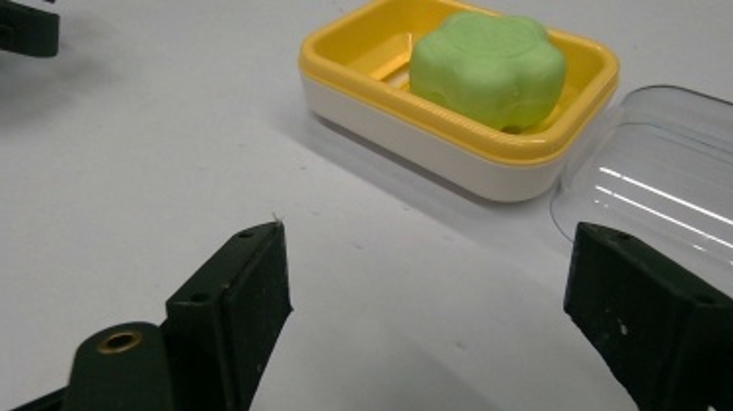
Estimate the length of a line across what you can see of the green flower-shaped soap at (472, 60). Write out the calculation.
Actual span ~ 6.4 cm
Edge pixels: (415, 41), (561, 90)
Span in pixels = sqrt((561 - 415)**2 + (90 - 41)**2) = 154 px
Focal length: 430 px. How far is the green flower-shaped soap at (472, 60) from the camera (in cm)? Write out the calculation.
Distance = focal length * actual span / span in pixels = 430 * 6.4 / 154 = 17.9 cm
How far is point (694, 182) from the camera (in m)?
0.18
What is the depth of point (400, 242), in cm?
16.6
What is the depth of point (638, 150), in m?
0.19
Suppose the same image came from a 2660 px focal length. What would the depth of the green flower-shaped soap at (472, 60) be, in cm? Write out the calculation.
Distance = focal length * actual span / span in pixels = 2660 * 6.4 / 154 = 110.5 cm
